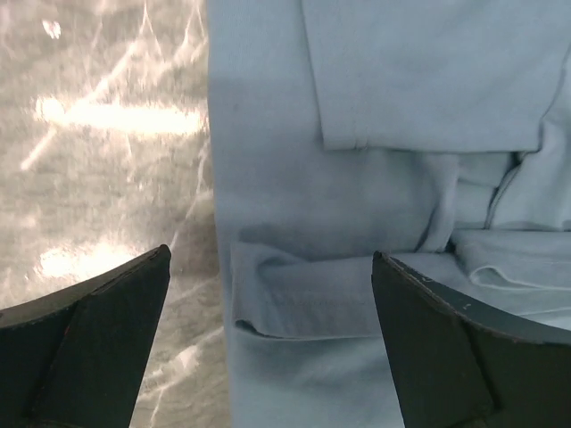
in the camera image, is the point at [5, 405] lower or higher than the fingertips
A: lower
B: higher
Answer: A: lower
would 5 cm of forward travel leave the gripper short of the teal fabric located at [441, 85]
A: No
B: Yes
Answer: B: Yes
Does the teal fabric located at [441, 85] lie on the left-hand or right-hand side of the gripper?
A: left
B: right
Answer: B: right
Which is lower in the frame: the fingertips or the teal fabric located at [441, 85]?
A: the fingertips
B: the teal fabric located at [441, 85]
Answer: A: the fingertips
